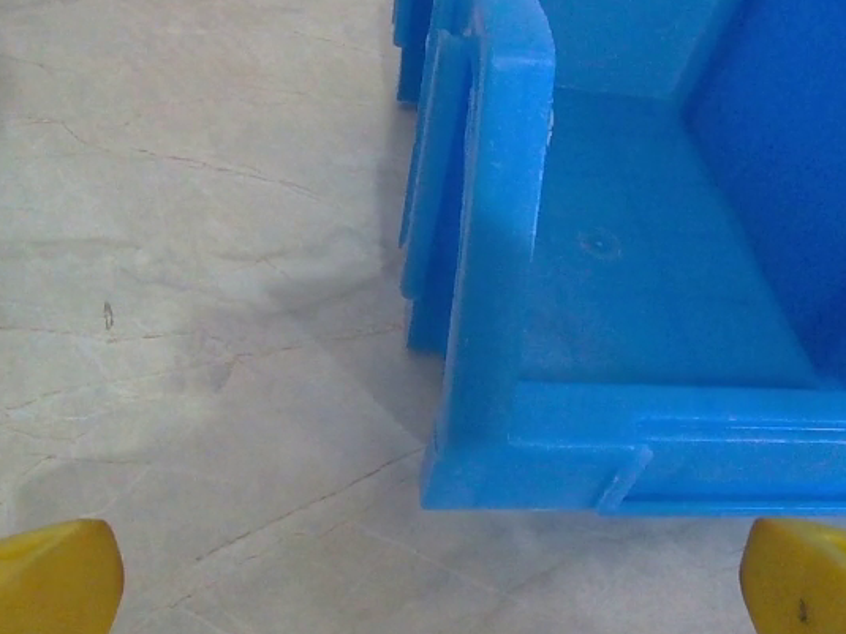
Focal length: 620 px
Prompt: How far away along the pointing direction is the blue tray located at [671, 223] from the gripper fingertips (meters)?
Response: 0.174 m

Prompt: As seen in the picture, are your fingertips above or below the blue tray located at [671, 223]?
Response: Below

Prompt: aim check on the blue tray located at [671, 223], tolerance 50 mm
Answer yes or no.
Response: No

